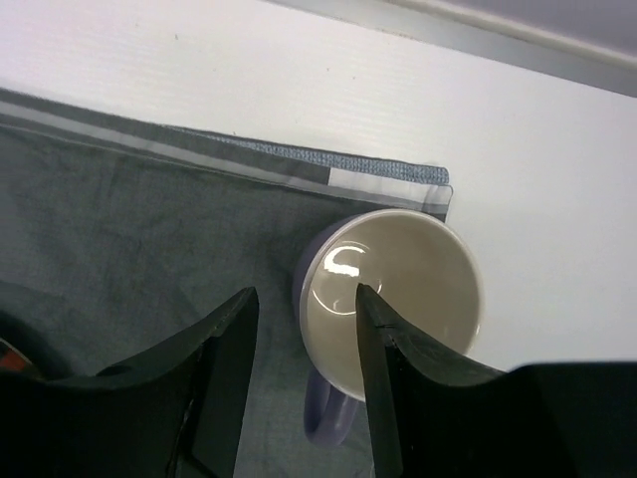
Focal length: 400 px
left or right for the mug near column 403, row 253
Right

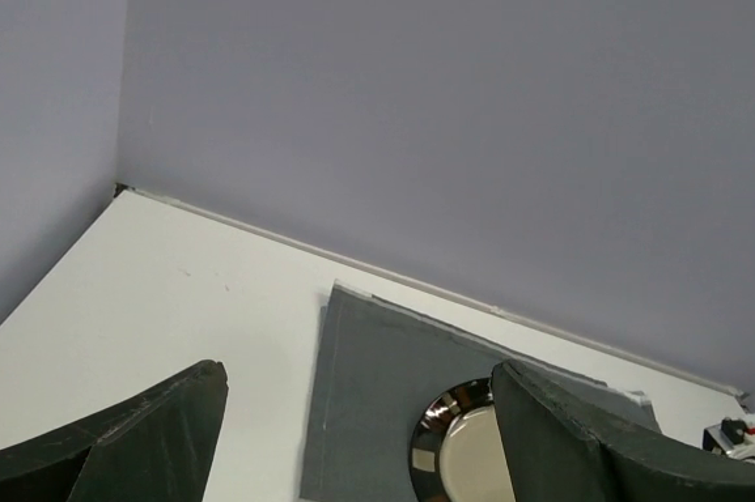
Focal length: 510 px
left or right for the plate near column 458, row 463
Right

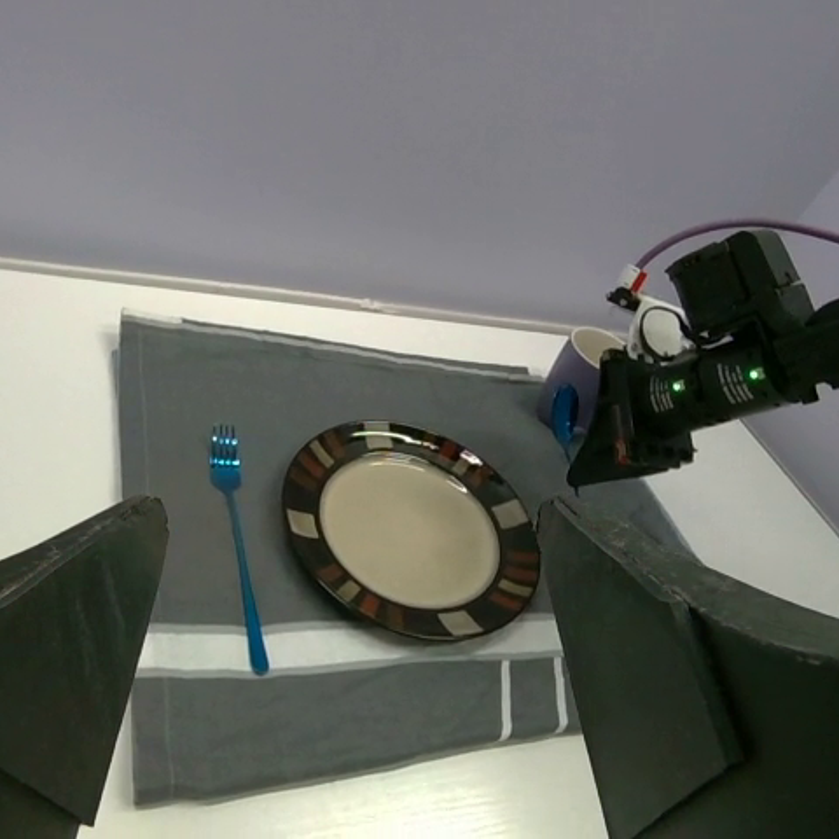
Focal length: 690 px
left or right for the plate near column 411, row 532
Right

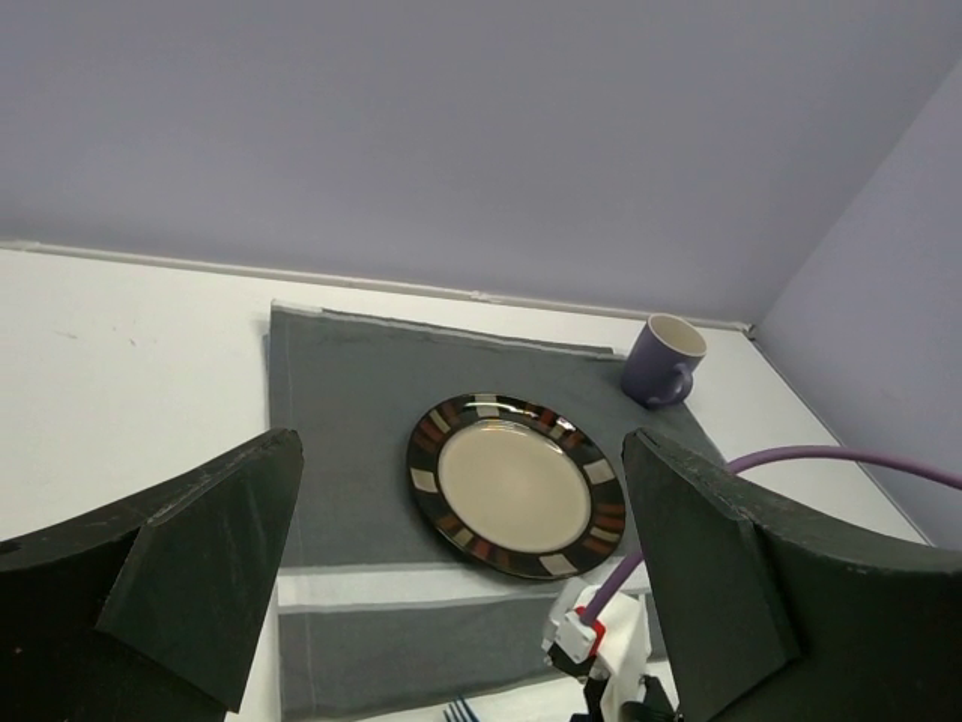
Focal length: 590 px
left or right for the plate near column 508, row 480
Right

